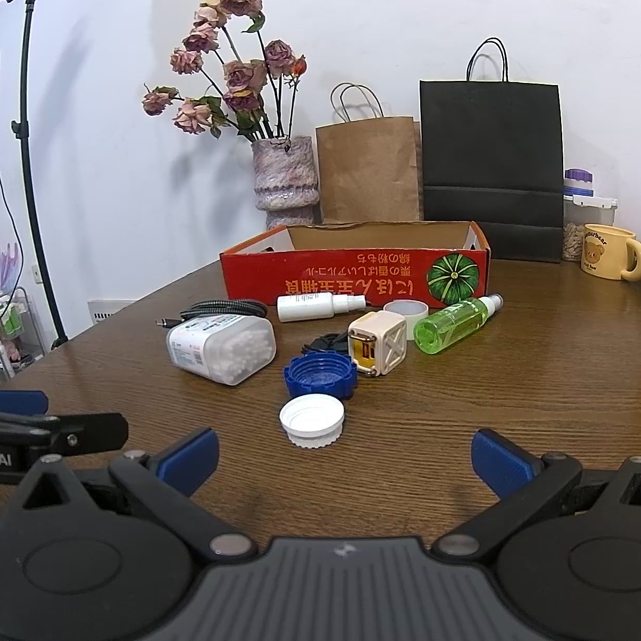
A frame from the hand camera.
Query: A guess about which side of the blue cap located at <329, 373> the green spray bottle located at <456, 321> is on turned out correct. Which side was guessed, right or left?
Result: right
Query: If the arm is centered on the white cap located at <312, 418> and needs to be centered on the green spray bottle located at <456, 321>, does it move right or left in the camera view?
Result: right
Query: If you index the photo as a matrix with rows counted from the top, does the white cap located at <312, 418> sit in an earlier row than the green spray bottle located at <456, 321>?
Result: no
